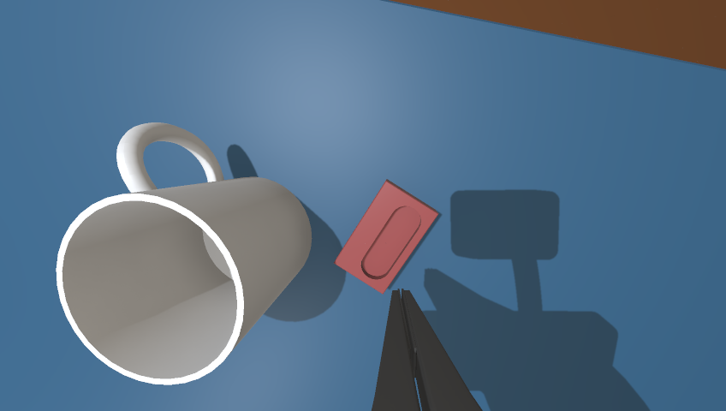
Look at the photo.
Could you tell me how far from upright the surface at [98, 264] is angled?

0 deg

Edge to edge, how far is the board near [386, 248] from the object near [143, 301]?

21 mm

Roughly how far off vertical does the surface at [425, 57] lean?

90 deg

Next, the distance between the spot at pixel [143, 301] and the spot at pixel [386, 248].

149 mm

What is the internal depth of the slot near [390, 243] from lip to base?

6 mm

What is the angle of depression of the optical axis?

79 deg

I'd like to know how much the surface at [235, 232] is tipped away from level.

90 deg

